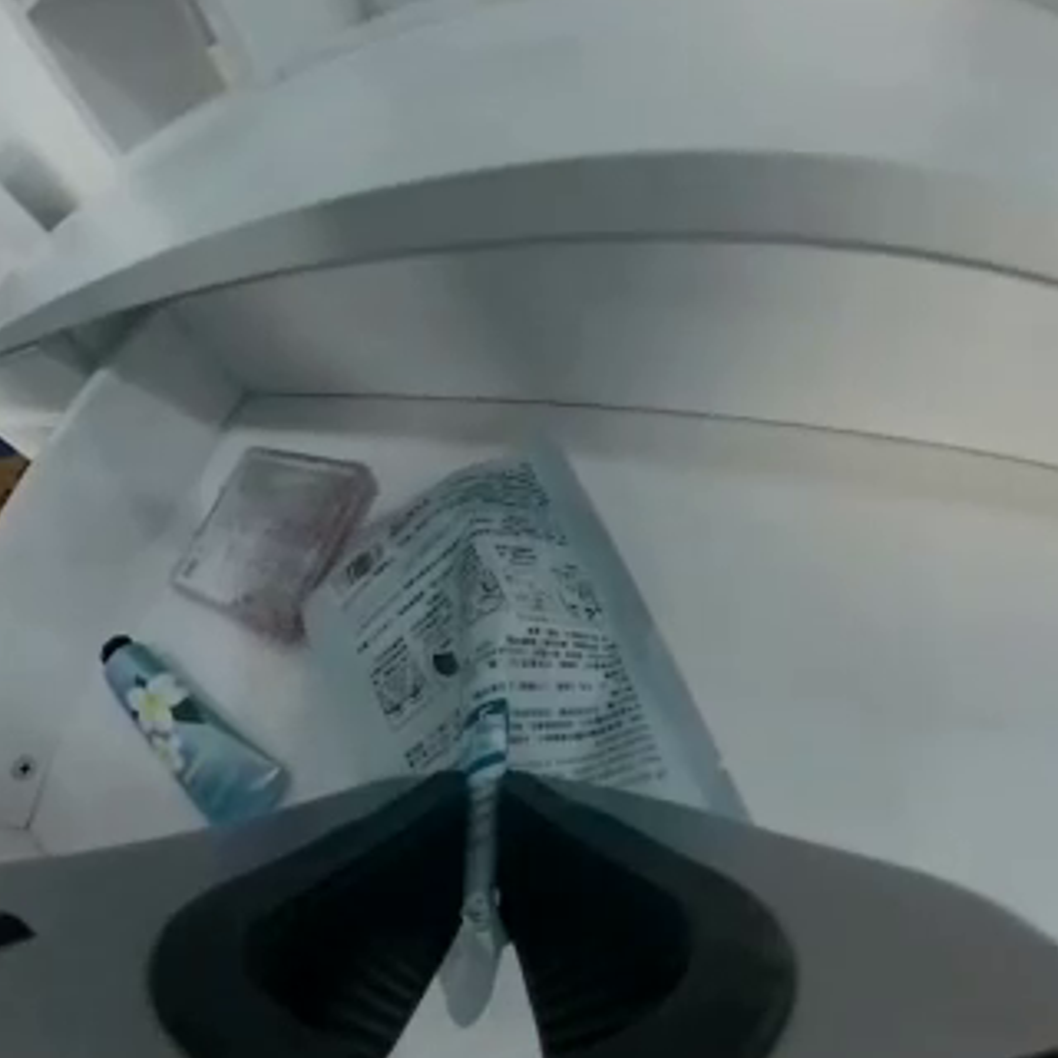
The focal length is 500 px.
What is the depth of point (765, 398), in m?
0.173
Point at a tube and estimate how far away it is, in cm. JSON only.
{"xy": [186, 732], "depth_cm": 17.3}
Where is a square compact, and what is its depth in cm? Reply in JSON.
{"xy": [272, 533], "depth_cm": 21.6}
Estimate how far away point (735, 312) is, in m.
0.148
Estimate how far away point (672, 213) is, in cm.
7.5
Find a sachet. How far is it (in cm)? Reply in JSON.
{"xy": [507, 619], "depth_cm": 13.2}
